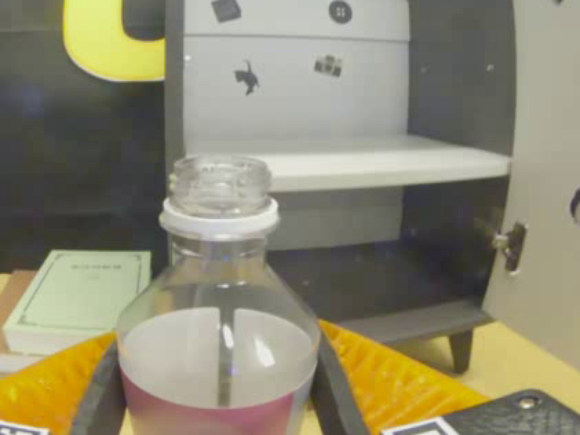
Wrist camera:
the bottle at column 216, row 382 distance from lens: 11 cm
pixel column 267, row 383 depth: 11 cm
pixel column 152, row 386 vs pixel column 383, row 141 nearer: pixel column 152, row 386
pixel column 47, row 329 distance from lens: 46 cm
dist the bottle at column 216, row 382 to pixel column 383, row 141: 58 cm
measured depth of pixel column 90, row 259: 68 cm
